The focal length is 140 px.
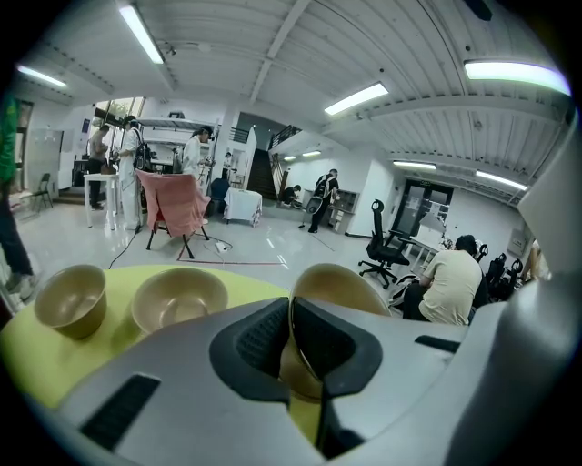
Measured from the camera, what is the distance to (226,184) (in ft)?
9.812

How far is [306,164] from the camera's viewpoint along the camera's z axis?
570.5 centimetres

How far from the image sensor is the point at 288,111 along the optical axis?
2959mm

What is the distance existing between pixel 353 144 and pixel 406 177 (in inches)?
102.01

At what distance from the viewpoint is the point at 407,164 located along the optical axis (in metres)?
2.856

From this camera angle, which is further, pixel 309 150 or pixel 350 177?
pixel 309 150

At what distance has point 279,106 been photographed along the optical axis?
2781mm

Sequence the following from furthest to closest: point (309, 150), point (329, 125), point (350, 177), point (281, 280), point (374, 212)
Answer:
point (309, 150) > point (350, 177) > point (329, 125) > point (374, 212) > point (281, 280)

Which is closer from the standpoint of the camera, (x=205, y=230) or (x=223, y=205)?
(x=205, y=230)

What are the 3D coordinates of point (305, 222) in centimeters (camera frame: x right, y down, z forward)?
(49.9, -23.4, 440.8)

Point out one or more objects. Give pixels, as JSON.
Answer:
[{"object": "large bowl", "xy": [350, 288]}]

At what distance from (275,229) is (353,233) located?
8.186 ft

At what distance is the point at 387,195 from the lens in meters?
4.093

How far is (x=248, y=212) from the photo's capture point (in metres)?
2.655

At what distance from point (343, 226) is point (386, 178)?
7.336ft

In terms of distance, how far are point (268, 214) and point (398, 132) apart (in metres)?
4.043

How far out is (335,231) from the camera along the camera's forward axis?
4.141 meters

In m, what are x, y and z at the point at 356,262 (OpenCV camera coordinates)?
(1.201, 0.594, 2.322)
